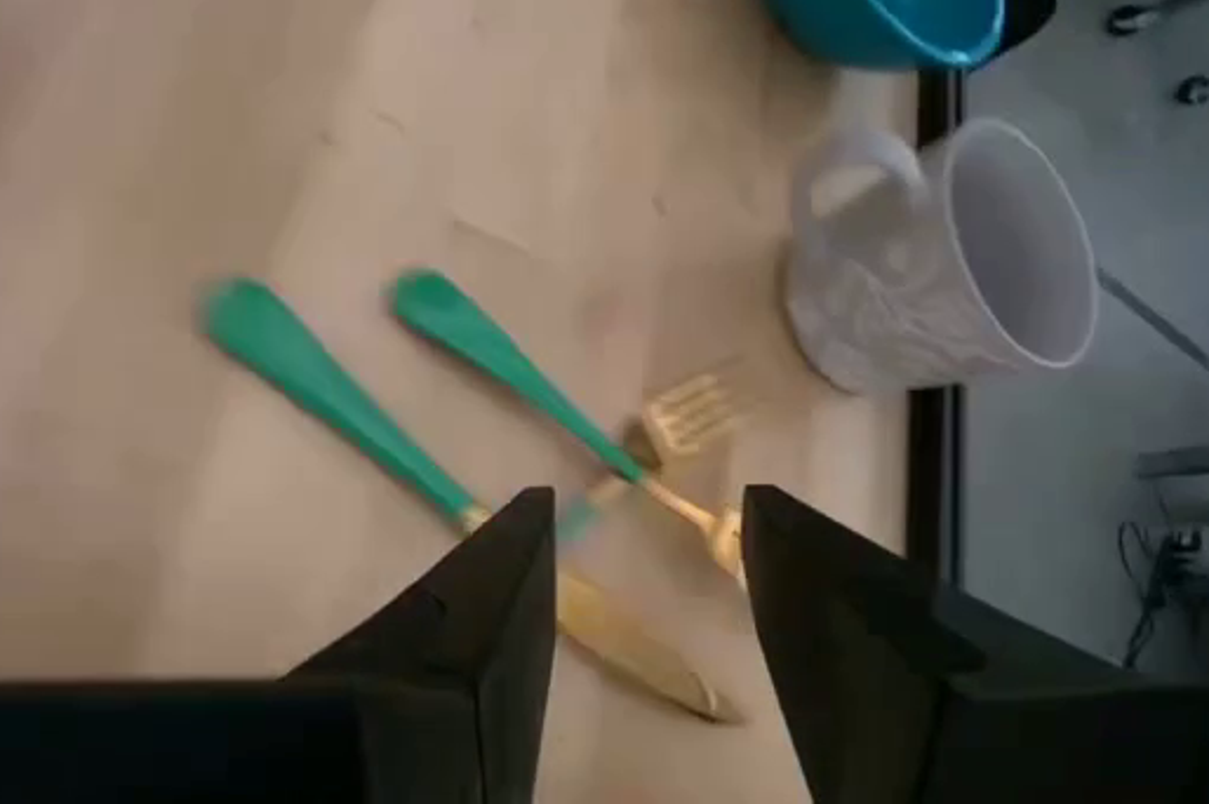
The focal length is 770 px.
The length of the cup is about 128 millimeters.
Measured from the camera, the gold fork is 311 millimeters away.
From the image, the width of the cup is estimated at 91 millimeters.
